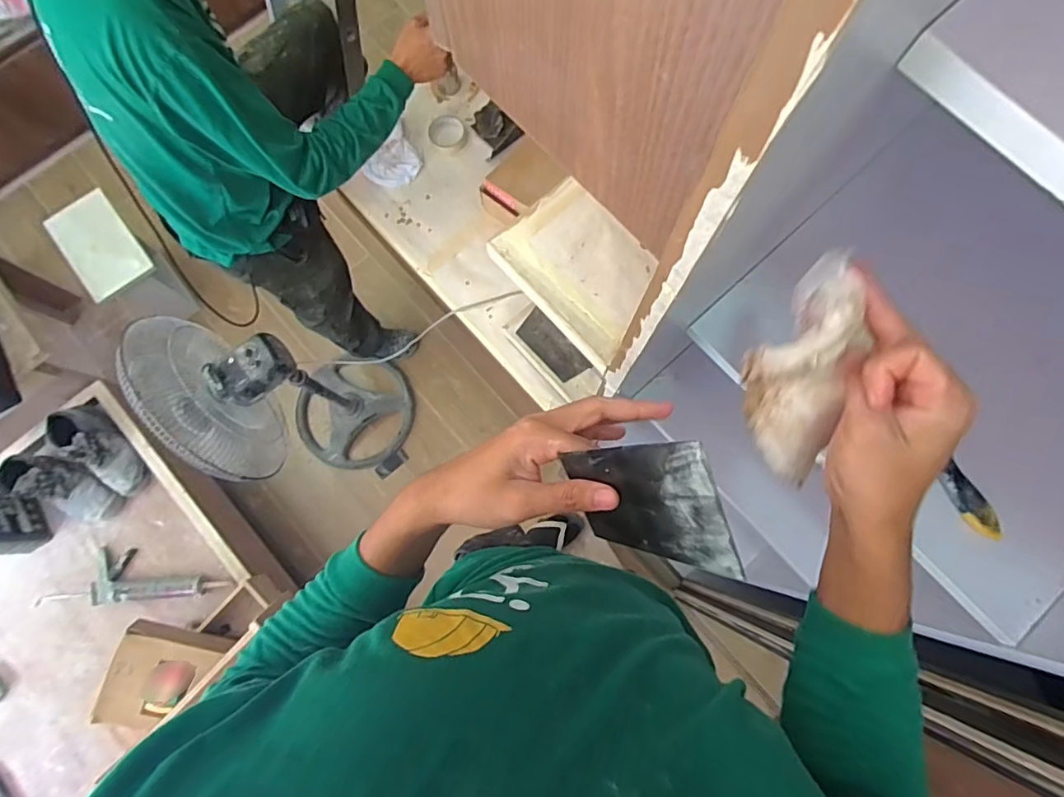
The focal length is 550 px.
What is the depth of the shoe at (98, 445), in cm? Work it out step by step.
Opposite edges: (54, 412), (137, 494)
Physical size across the line of sight ≈ 29.3 cm
Apparent size = √((137 - 54)² + (494 - 412)²) = 117 px
Distance = focal length · physical size / apparent size = 550 · 29.3 / 117 = 137.7 cm
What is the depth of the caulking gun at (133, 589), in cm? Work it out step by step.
Opposite edges: (33, 603), (232, 584)
Physical size across the line of sight ≈ 49.6 cm
Apparent size = √((232 - 33)² + (603 - 584)²) = 200 px
Distance = focal length · physical size / apparent size = 550 · 49.6 / 200 = 136.4 cm
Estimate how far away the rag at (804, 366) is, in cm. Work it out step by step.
Opposite edges: (848, 255), (761, 455)
Physical size across the line of sight ≈ 15.4 cm
Apparent size = √((848 - 761)² + (455 - 255)²) = 218 px
Distance = focal length · physical size / apparent size = 550 · 15.4 / 218 = 38.9 cm
